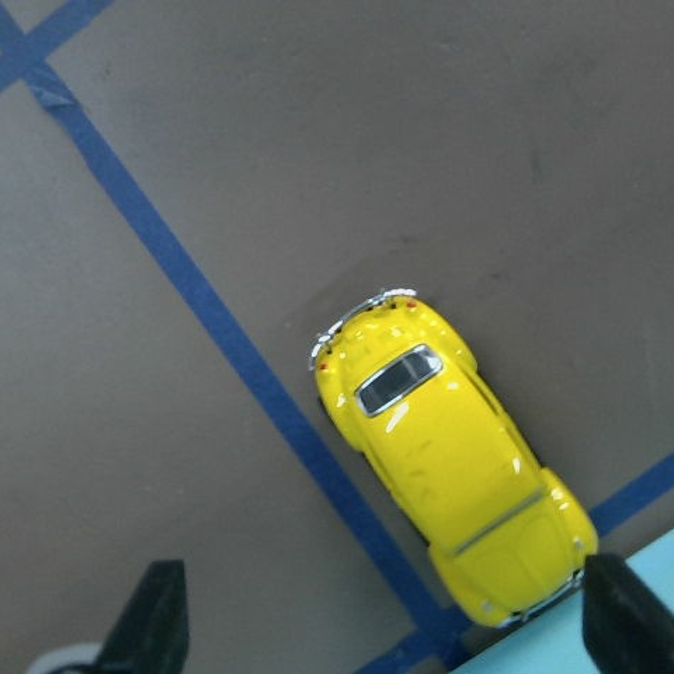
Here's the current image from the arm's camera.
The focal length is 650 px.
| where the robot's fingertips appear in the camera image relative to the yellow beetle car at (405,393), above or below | Below |
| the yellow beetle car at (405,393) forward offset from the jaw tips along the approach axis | 2.8 centimeters |
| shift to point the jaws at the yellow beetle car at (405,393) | Right 0.9 centimeters / up 4.0 centimeters |
